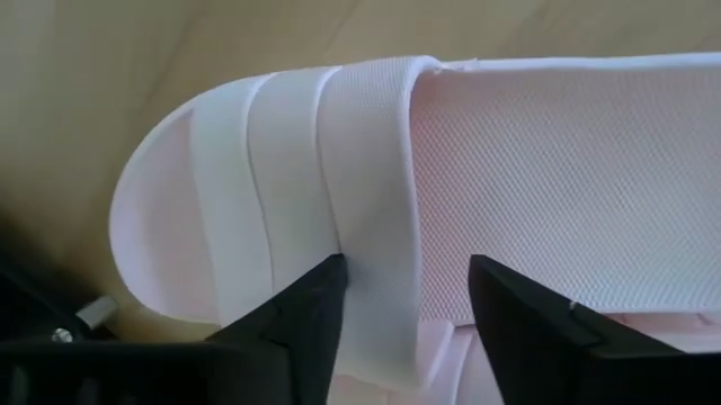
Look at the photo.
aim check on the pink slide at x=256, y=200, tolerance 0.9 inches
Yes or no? No
